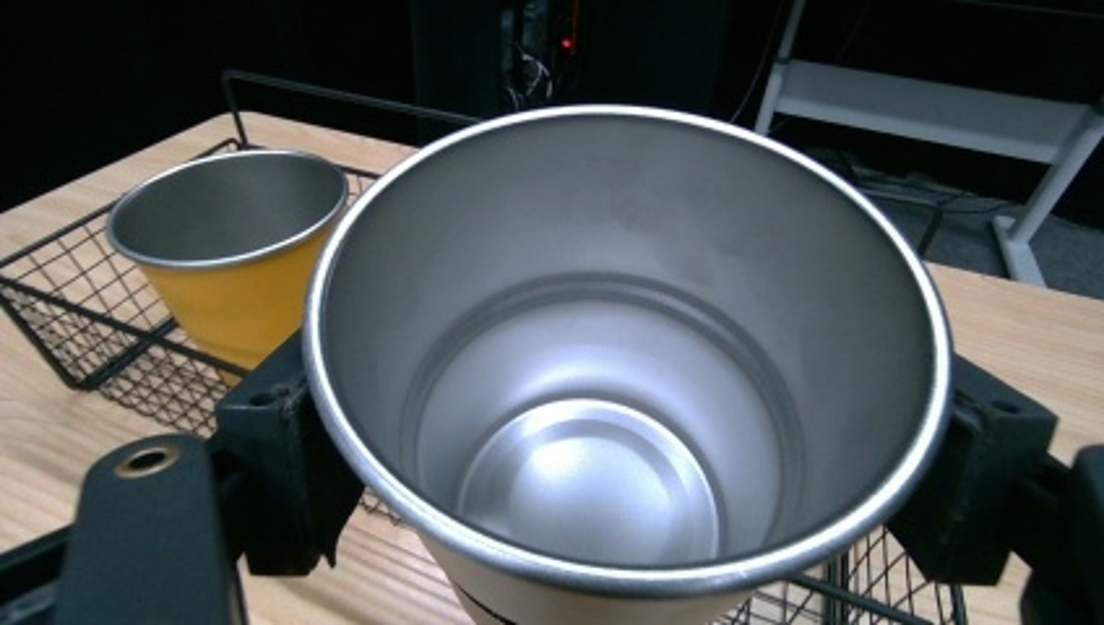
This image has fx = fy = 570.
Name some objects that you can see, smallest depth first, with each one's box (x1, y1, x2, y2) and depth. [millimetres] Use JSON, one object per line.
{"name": "black wire basket", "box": [0, 91, 966, 625], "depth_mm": 215}
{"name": "yellow metal cup", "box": [107, 151, 349, 370], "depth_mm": 260}
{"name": "white metal desk frame", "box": [755, 0, 1104, 286], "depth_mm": 1387}

